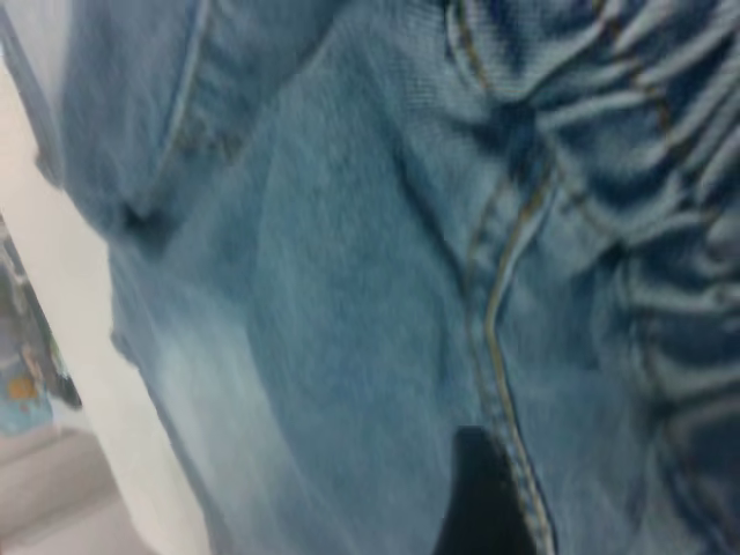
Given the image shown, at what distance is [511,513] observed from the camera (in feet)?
0.309
